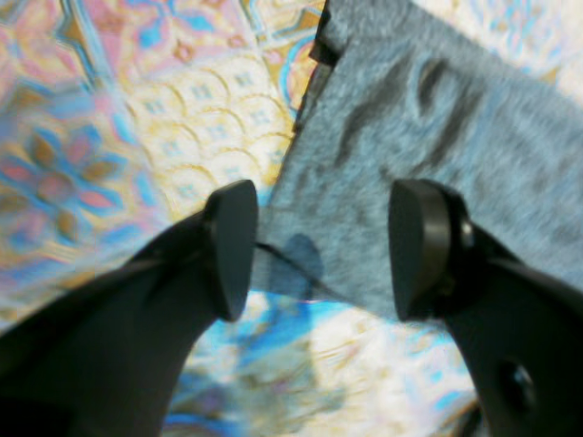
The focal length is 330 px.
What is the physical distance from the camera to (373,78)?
21.2cm

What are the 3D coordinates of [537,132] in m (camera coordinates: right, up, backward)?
(0.181, 0.064, -0.221)

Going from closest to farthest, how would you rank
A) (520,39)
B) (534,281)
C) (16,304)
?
1. (534,281)
2. (16,304)
3. (520,39)

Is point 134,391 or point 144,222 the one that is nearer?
point 134,391

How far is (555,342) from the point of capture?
0.051m

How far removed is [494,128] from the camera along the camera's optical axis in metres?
0.217

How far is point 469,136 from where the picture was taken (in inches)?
8.42

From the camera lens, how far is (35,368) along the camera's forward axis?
0.160 ft

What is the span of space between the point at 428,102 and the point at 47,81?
23.0 cm

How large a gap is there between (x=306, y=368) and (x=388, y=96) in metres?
0.177

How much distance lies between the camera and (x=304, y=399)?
186mm

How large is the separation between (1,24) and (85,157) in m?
0.096

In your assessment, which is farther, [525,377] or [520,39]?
[520,39]

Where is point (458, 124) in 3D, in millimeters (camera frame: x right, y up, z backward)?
(114, 65, -214)

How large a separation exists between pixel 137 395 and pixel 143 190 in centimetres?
14.8

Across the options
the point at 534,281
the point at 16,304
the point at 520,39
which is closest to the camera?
the point at 534,281

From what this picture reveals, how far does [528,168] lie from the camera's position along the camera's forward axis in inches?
8.60

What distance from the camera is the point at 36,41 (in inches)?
8.27

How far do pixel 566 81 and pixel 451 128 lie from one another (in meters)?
0.144

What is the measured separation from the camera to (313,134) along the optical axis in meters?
0.206

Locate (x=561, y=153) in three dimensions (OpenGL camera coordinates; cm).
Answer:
(20.2, 4.9, -22.2)

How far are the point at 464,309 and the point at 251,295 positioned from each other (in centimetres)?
13.5

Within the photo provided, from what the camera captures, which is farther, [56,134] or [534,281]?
[56,134]
